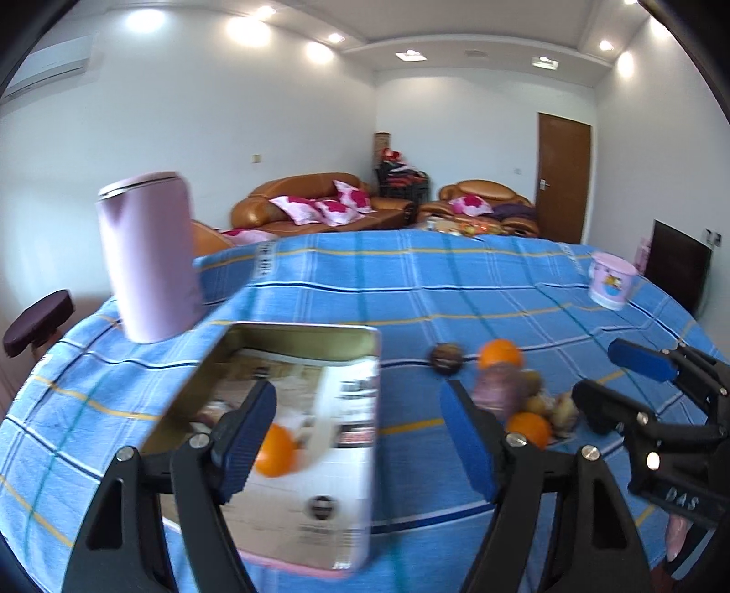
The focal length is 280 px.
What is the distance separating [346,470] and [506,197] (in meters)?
3.99

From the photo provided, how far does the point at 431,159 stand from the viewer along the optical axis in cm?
374.4

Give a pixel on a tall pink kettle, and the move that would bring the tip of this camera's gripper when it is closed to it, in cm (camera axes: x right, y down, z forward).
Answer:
(151,260), offset (-24.9, -9.8, 13.6)

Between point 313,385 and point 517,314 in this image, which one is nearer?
point 313,385

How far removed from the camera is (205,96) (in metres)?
1.59

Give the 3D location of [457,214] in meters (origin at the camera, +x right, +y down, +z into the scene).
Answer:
(1.218, -1.180, 3.074)

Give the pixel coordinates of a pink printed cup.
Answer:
[611,281]

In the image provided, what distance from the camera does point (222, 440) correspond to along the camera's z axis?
0.07 m

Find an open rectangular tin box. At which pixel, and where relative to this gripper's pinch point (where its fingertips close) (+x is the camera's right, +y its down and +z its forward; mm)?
[319,497], offset (-25, 87, 22)

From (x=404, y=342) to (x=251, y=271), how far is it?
27.1 cm

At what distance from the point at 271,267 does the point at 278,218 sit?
2.03 meters

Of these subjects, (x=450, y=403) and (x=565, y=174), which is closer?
(x=450, y=403)

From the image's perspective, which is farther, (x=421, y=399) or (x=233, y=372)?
(x=233, y=372)

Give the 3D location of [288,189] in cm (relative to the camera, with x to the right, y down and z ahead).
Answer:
(-66.2, -118.8, 246.1)

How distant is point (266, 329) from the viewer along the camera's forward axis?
0.26 m

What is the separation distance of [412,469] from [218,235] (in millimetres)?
1117

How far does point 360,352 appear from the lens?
261 millimetres

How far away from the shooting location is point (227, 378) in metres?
0.25

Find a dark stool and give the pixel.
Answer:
[39, 319]

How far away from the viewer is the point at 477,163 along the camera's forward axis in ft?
11.31

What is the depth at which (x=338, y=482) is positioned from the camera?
0.535 ft
